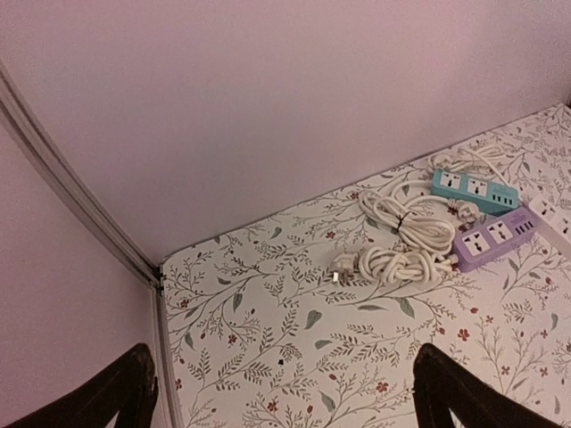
Can you tell how far pixel (253, 42) is from the camera? Use a full sentence.
The estimated depth of pixel (253, 42) from the camera is 33.2 cm.
Checking: how far is pixel (303, 344) from my camera right now? Use a full sentence.
The distance from the camera to pixel (303, 344) comes out to 37.7 cm.
How far is pixel (513, 331) from where the picture was taken? Use a full sentence.
Pixel (513, 331) sits 30.7 cm from the camera.
